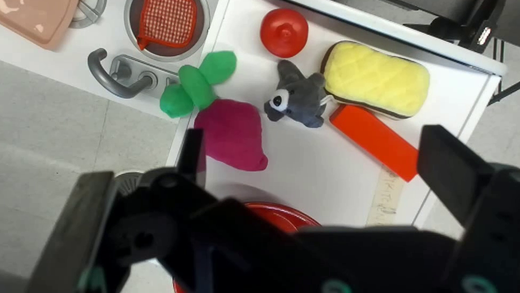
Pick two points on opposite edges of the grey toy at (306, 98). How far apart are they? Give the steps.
Real size ≈ 4.1 cm
Edge pixels: (277, 89), (325, 105)
Size in the image = sqrt((325 - 277)^2 + (105 - 89)^2) = 51 px
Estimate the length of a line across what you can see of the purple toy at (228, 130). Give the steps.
Real size ≈ 6.2 cm
Edge pixels: (223, 99), (235, 168)
Size in the image = sqrt((235 - 223)^2 + (168 - 99)^2) = 70 px
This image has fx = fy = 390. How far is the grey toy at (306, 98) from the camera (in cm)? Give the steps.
Depth = focal length * real size / size in the image = 390 * 4.1 / 51 = 31.4 cm
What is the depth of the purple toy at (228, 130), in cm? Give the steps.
Depth = focal length * real size / size in the image = 390 * 6.2 / 70 = 34.5 cm
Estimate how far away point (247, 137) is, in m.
0.34
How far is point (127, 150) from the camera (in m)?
1.32
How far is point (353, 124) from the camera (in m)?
0.35
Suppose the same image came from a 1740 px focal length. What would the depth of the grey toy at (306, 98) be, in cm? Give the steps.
Depth = focal length * real size / size in the image = 1740 * 4.1 / 51 = 139.9 cm
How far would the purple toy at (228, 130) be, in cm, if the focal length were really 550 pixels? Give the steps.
Depth = focal length * real size / size in the image = 550 * 6.2 / 70 = 48.7 cm
